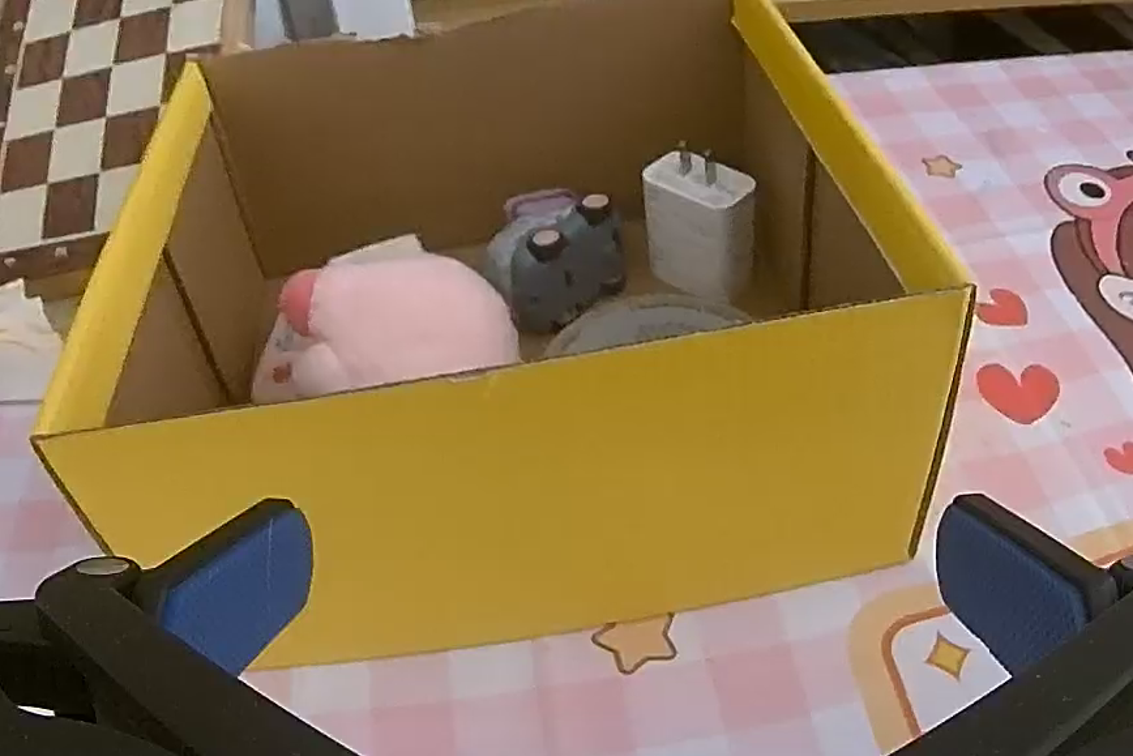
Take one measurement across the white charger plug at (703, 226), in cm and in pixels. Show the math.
Physical span: about 4.5 cm
Edge pixels: (647, 224), (755, 229)
Span in pixels = sqrt((755 - 647)^2 + (229 - 224)^2) = 108 px
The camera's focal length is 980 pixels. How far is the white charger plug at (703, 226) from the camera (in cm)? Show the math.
Distance = focal length * physical span / span in pixels = 980 * 4.5 / 108 = 40.8 cm
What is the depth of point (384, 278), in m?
0.307
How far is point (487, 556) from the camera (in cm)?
25.5
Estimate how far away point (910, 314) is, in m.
0.226
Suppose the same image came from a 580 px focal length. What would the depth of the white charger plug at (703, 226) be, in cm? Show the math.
Distance = focal length * physical span / span in pixels = 580 * 4.5 / 108 = 24.2 cm
